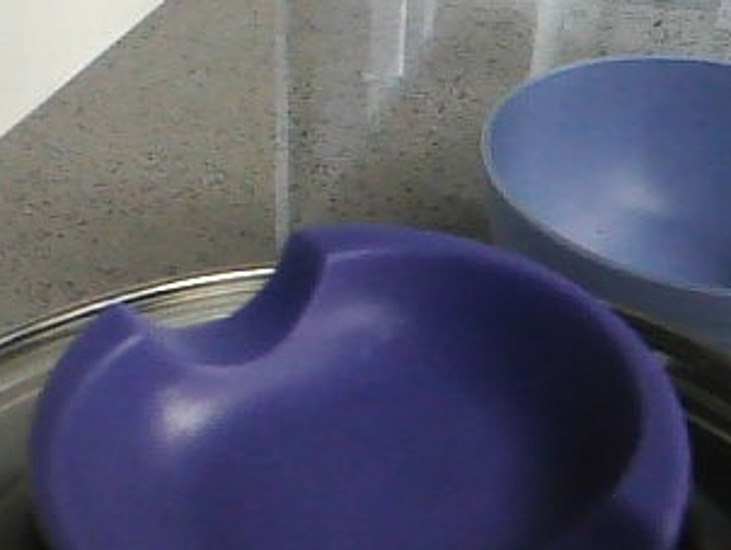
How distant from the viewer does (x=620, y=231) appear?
0.449m

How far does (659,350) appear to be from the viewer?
18.2 cm

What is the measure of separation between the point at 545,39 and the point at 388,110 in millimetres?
111

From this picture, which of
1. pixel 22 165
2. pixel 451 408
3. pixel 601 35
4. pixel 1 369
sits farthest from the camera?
pixel 601 35

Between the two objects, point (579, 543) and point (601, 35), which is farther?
point (601, 35)

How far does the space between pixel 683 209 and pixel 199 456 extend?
366mm

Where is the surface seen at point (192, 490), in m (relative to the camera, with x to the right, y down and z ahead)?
(-0.017, 0.021, 0.118)

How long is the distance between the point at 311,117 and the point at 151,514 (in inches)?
16.94

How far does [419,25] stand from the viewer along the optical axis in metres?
0.608

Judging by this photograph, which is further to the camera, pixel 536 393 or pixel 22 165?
pixel 22 165

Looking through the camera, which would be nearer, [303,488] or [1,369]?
[303,488]

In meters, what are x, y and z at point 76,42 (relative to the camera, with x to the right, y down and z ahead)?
(-0.135, -0.108, 0.551)

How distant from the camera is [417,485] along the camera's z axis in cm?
12.1

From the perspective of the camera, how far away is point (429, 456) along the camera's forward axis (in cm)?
12.4

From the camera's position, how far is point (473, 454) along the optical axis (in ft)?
0.405

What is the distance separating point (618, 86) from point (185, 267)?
17.5cm

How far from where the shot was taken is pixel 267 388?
12.8cm

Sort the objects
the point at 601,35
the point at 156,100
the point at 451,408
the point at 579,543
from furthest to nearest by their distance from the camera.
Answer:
the point at 601,35, the point at 156,100, the point at 451,408, the point at 579,543

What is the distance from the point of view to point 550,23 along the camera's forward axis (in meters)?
0.616

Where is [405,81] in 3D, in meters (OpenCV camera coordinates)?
(0.019, -0.092, 0.562)

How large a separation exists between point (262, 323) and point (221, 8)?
19.77 inches

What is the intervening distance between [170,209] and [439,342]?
351 mm

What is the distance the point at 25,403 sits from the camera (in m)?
0.174
